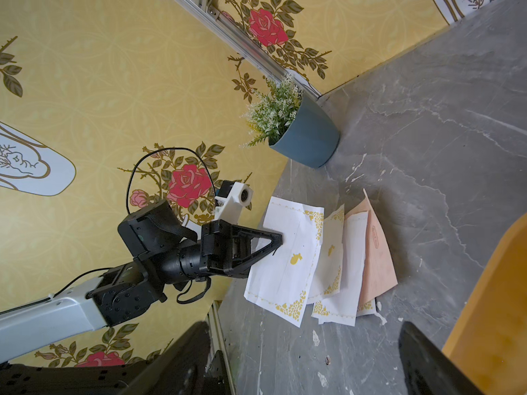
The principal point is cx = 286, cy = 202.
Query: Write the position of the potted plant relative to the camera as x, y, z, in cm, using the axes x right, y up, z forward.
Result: -2.0, 15.7, 45.2
